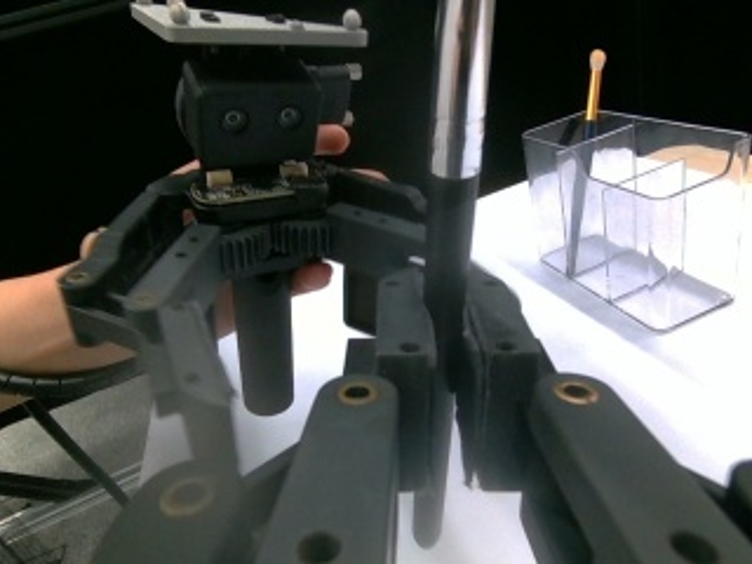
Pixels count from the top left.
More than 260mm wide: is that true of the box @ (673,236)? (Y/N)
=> N
